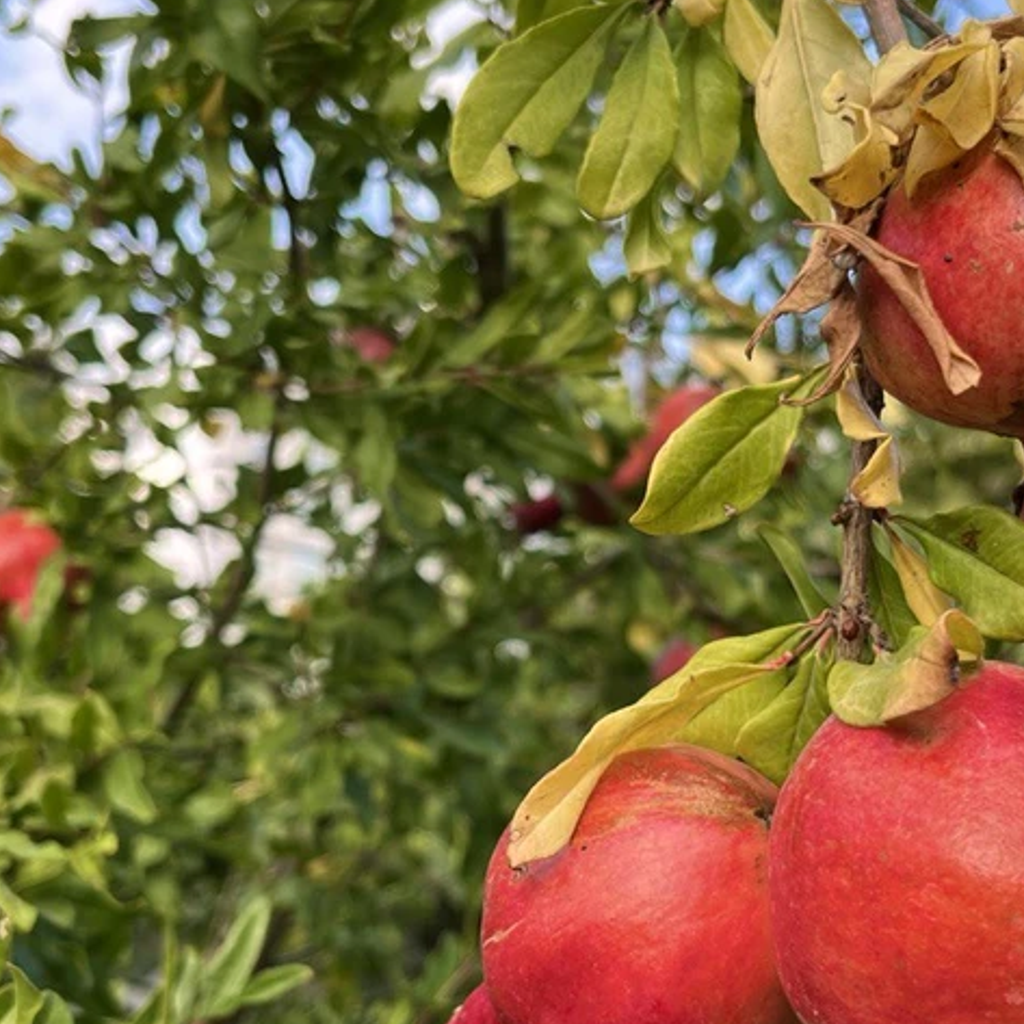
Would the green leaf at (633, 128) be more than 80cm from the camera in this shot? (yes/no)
no
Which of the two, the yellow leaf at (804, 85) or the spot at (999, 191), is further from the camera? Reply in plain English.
The yellow leaf at (804, 85), it's more distant.
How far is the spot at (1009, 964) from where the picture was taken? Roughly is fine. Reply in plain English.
Approximately 29cm.
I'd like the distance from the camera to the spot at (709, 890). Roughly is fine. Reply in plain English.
Estimated at 34cm.
